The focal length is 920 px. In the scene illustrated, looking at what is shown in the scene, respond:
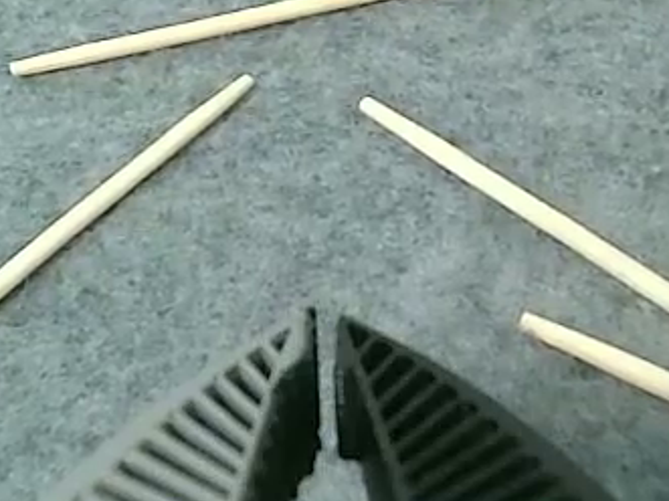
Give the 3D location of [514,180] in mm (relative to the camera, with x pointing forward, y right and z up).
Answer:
(180, 36, 14)

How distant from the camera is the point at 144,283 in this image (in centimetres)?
17.8

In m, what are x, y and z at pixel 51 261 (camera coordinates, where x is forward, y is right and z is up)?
(0.181, -0.054, -0.002)

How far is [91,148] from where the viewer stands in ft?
0.626

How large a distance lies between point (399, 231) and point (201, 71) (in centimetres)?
5.7

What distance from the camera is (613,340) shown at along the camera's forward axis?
16.7cm

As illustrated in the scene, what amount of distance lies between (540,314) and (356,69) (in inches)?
2.53

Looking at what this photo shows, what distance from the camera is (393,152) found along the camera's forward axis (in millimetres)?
185

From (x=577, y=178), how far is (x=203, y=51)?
8.4 cm

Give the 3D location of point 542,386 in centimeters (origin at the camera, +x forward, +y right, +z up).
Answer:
(16.5, 3.7, -2.4)

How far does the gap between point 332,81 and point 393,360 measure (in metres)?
0.092

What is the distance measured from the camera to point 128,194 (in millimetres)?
185

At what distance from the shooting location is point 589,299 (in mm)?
170

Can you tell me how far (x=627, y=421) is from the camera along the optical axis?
0.162 meters

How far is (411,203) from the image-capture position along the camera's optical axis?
0.591 feet

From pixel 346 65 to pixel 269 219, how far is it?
38 millimetres

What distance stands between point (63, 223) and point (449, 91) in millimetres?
82

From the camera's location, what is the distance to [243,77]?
19.3cm
